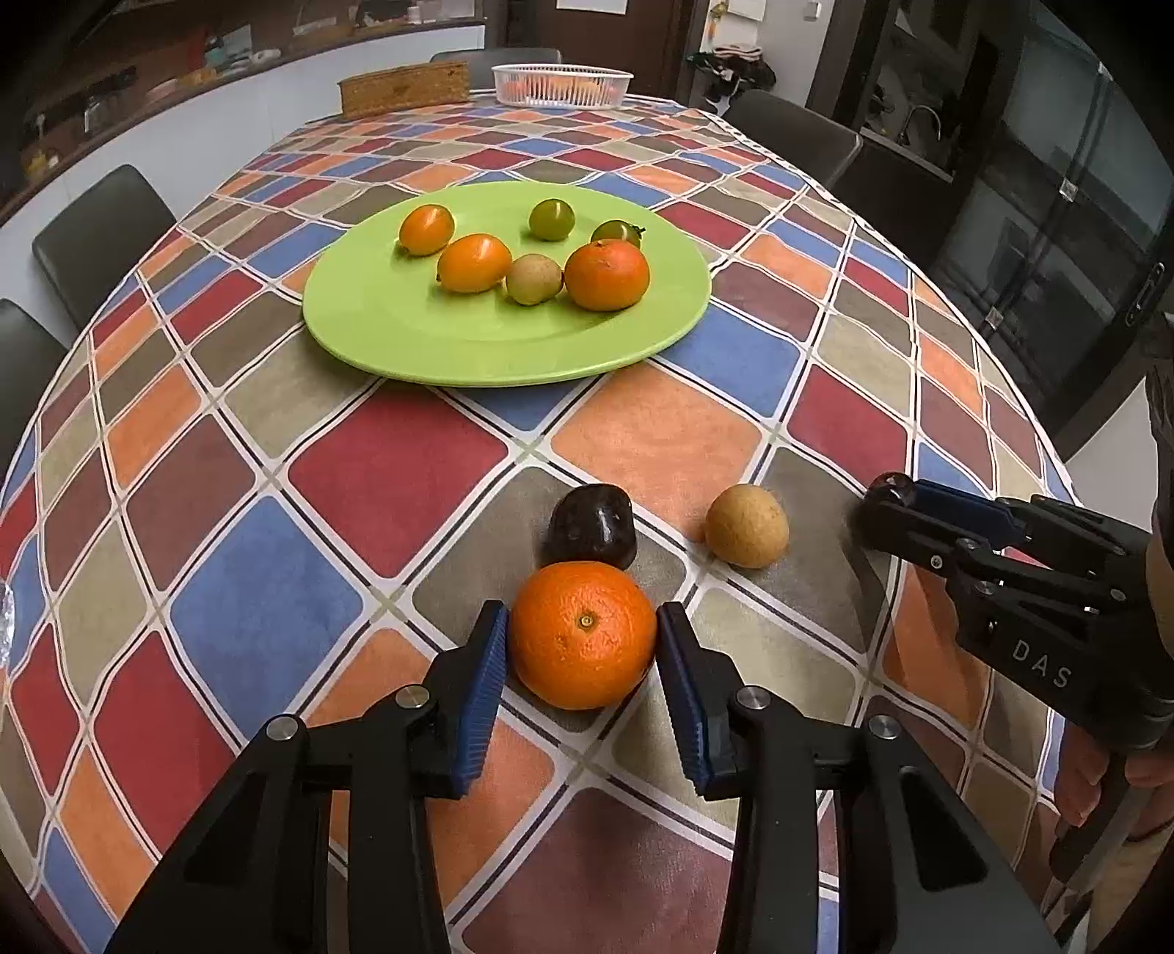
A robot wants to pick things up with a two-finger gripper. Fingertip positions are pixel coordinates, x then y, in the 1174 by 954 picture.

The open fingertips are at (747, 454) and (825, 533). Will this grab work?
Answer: No

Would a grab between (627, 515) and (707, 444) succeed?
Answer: No

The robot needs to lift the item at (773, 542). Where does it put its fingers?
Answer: [[699, 487], [776, 594]]

